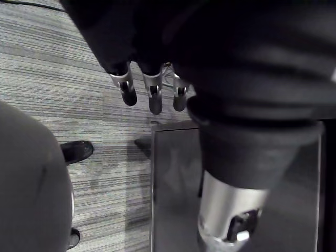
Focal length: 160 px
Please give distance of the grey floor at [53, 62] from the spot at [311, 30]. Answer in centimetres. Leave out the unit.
62.9
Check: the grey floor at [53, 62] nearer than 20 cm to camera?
no
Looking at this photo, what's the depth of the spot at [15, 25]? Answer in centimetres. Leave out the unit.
44.9
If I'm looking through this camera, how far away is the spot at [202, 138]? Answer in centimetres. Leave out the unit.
8.2
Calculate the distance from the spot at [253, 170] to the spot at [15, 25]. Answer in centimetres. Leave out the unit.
69.8
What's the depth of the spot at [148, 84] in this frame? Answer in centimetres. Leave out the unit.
13.8
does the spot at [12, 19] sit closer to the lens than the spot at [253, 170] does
no
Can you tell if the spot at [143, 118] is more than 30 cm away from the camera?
yes
